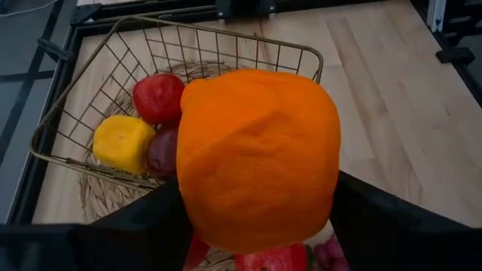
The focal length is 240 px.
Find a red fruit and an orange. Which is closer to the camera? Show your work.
Red fruit: at (158, 90), depth ≈ 34.5 cm
Orange: at (258, 138), depth ≈ 7.6 cm
Depths: 7.6 < 34.5
Closer to the camera: orange
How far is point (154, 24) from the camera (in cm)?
51.8
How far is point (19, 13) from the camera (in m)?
1.905
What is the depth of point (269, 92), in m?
0.080
